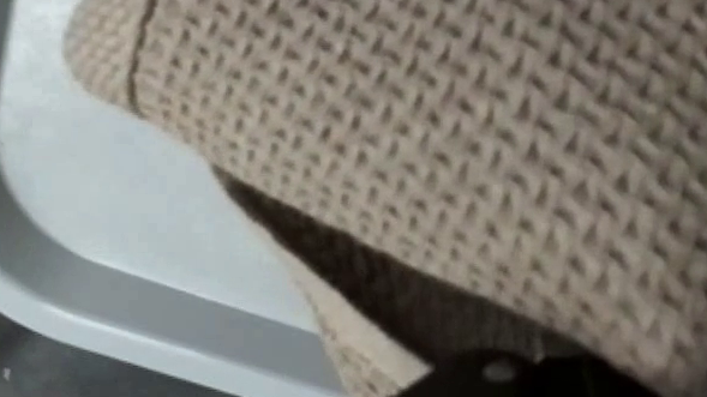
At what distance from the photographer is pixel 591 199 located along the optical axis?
12.2 centimetres

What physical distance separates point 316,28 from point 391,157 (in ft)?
0.083

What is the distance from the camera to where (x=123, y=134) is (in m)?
0.256

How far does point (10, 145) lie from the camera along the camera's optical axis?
26.2cm

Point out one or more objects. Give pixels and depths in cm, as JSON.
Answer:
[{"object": "brown cloth", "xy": [486, 55], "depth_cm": 13.2}]

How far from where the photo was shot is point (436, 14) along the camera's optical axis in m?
0.137

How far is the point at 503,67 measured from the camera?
0.130 metres

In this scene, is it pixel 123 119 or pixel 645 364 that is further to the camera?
pixel 123 119

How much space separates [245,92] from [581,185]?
5.8 centimetres

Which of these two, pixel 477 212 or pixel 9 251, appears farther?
pixel 9 251

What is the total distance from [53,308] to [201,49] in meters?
0.143

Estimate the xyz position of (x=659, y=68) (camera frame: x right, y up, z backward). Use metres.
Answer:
(0.045, 0.019, -0.125)

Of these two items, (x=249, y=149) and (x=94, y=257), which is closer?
(x=249, y=149)

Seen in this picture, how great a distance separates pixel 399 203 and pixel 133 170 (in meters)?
0.142

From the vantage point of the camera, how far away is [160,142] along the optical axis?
0.256m

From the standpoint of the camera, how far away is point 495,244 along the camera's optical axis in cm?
12.9

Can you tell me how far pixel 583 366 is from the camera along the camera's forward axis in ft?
0.395

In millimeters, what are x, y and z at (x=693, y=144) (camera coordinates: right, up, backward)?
(48, 8, -120)
